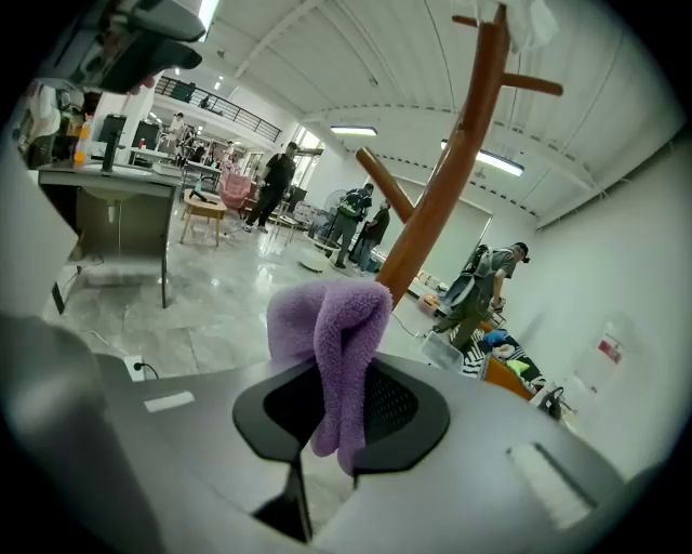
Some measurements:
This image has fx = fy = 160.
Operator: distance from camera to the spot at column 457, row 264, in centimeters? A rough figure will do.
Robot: About 324 cm.
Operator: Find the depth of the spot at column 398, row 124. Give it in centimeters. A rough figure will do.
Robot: About 229 cm.
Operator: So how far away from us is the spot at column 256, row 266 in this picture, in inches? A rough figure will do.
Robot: About 68 in.
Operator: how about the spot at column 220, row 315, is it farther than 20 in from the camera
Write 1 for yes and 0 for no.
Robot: 1
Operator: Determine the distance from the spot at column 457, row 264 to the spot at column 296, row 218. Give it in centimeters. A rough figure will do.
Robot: About 433 cm.
